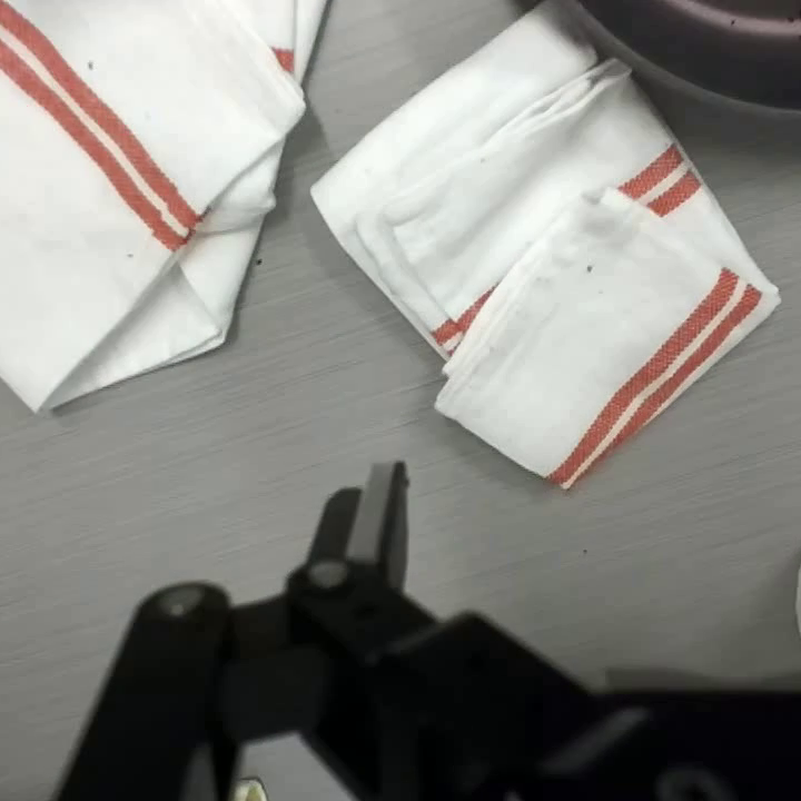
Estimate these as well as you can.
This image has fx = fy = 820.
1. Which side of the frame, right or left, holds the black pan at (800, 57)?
right
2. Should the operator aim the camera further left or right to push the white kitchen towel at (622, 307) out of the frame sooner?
left
